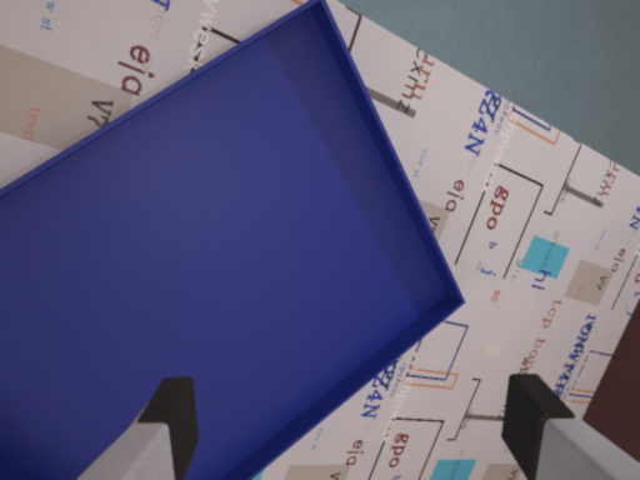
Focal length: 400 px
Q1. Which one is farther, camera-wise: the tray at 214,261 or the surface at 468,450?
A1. the surface at 468,450

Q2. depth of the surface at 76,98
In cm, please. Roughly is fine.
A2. 19 cm

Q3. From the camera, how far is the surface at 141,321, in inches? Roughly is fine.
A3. 9 in

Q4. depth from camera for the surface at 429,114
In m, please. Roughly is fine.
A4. 0.26 m

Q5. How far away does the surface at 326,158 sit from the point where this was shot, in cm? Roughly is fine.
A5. 24 cm

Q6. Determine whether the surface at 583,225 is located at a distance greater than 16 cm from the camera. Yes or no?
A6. yes

